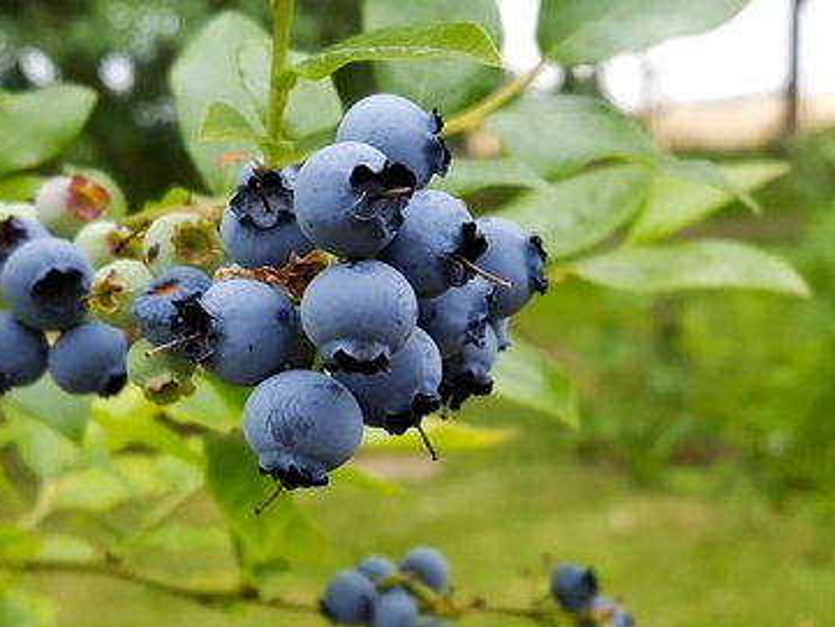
Query: How far from the camera would you say the blueberry @ [301, 426] is? A rough figure will do.
Result: 24 centimetres
Query: If you stretched a string from the point at [470, 325] straight to the cluster of blueberries @ [281, 299], how long would it be? A rough figure will do.
Result: 2 centimetres
Query: From this vantage point, how far off is the cluster of blueberries @ [281, 299]? A rough figure will do.
Result: 24 centimetres
Query: In this picture, how far from the camera is the point at [470, 325]? A rough figure will do.
Result: 24 centimetres
Query: How far does the camera sit from the point at [56, 341]? A rough figure will do.
Result: 30 centimetres
Query: depth from camera for the point at [459, 355]
A rough figure will do.
Result: 25 centimetres
